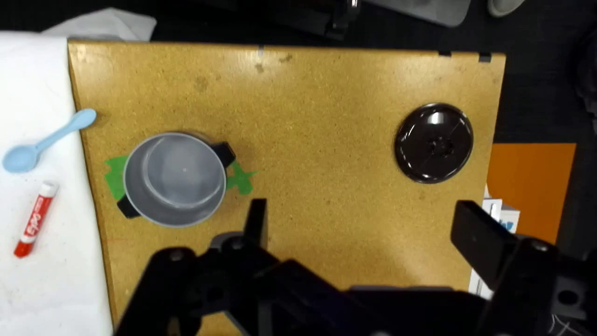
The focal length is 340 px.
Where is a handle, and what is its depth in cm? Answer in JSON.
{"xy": [222, 150], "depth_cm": 43.6}
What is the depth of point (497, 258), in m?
0.128
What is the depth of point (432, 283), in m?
0.582
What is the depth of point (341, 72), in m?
0.479
